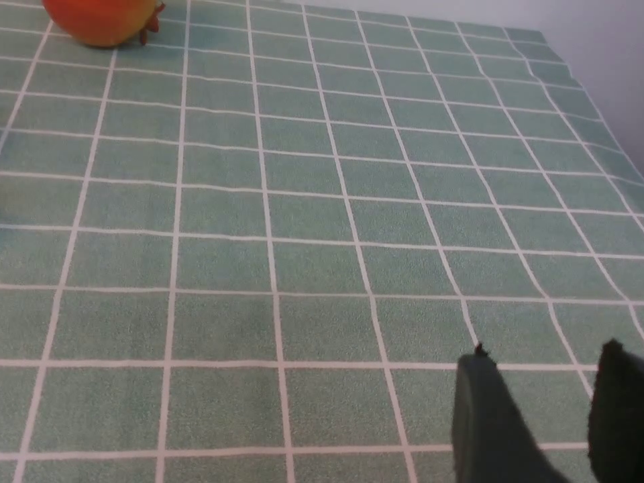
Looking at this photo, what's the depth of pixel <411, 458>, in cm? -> Somewhere near 24.2 cm.
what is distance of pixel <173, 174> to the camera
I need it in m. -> The camera is 0.342 m from pixel <173, 174>.
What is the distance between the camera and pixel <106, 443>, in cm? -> 22.3 cm.
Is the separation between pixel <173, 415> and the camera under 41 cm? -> yep
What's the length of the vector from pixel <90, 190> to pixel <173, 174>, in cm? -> Straight line: 4.6 cm.
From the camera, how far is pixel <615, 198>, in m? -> 0.408 m.
